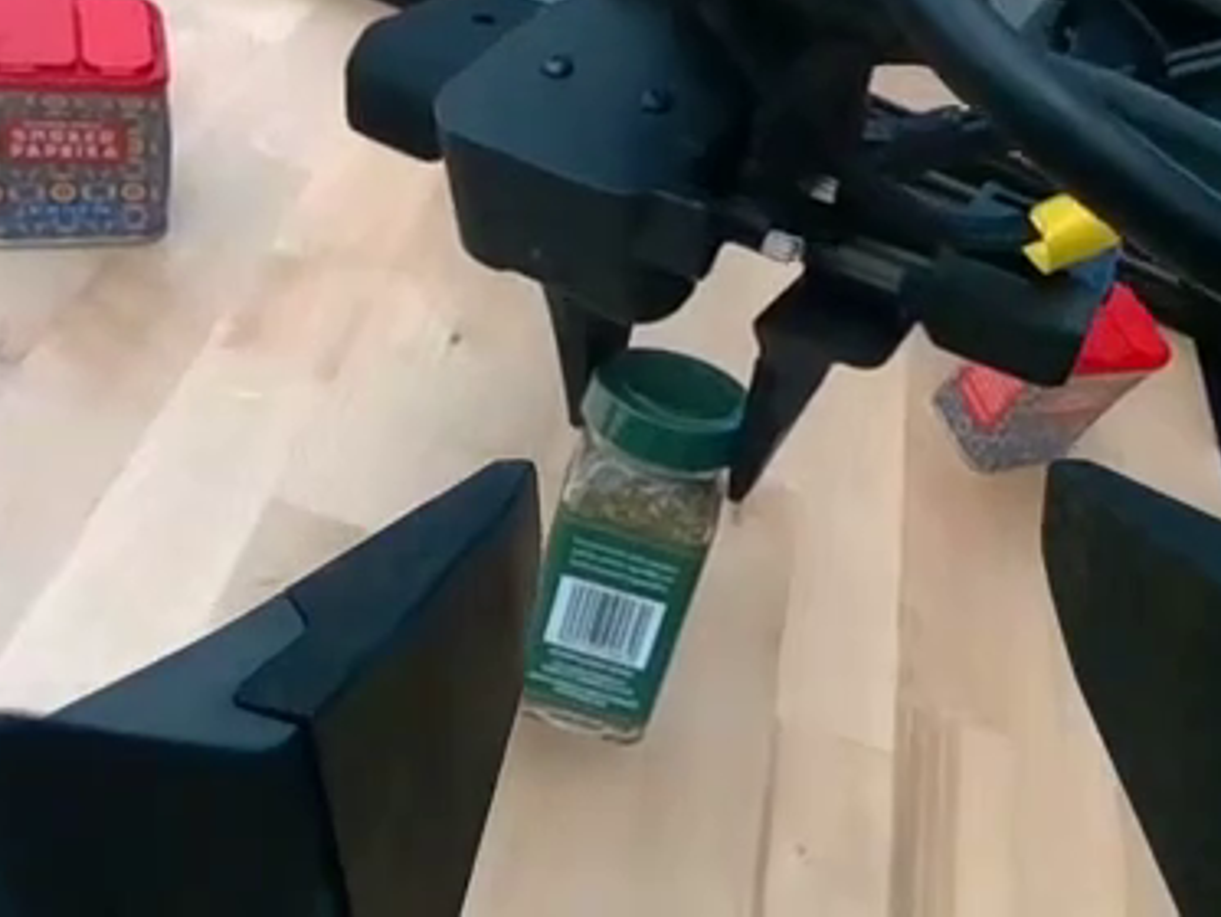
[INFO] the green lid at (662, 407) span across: 3.9 cm
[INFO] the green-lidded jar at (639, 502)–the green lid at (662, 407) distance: 2.6 cm
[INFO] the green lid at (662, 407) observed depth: 27.0 cm
